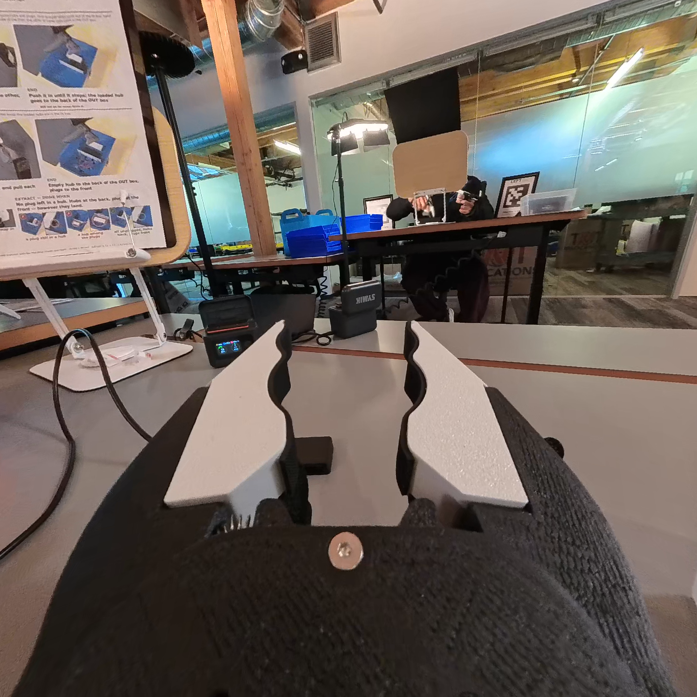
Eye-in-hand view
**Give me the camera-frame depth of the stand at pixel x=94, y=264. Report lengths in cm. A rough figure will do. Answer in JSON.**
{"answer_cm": 42}

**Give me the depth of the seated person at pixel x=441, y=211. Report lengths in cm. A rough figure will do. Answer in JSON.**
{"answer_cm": 149}

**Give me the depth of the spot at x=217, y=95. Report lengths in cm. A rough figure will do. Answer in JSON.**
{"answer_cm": 371}

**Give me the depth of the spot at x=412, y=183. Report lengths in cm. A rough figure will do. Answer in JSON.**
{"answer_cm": 144}

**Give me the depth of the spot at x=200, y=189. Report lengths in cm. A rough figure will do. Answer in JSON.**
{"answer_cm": 459}

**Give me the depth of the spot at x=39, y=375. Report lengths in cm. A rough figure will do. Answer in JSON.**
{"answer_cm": 46}

